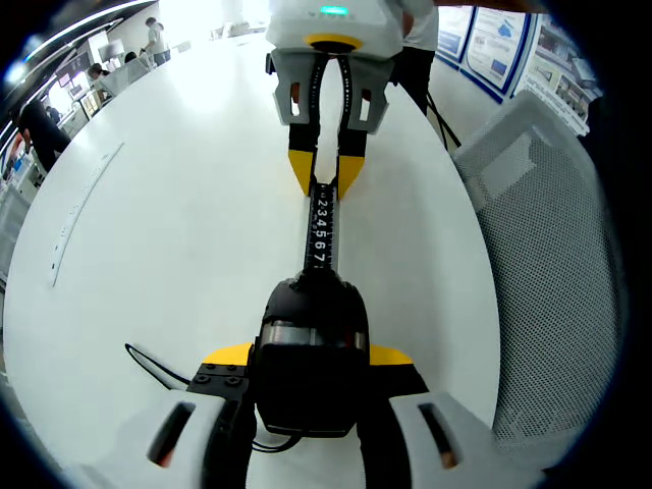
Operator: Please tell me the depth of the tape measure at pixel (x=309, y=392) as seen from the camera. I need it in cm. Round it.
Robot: I'd estimate 6 cm.
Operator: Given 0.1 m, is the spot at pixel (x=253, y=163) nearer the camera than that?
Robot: No
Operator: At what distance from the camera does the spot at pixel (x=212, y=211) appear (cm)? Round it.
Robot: About 18 cm.
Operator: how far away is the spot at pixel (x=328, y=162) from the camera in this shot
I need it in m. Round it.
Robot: Its depth is about 0.22 m.
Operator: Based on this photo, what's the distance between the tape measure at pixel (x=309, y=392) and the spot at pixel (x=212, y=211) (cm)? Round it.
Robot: Around 18 cm.
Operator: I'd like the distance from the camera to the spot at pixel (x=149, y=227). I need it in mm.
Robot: Depth: 173 mm.
